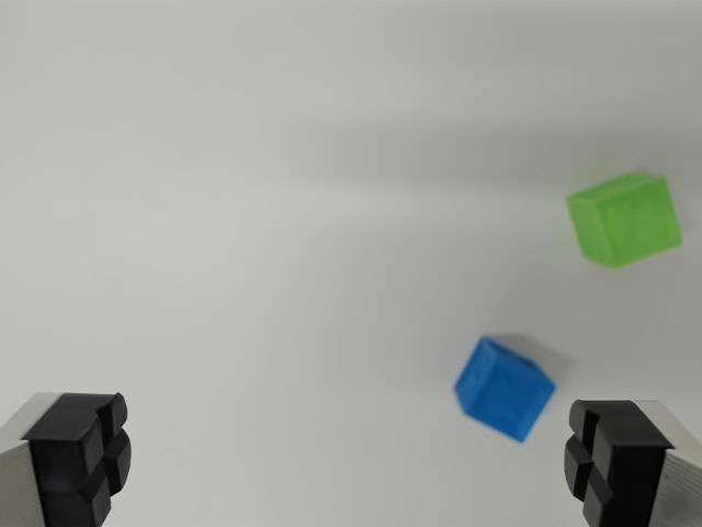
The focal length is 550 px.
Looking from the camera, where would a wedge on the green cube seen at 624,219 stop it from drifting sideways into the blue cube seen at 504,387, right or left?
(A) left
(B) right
(A)

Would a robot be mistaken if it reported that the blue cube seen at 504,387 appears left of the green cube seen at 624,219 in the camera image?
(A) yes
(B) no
(B)

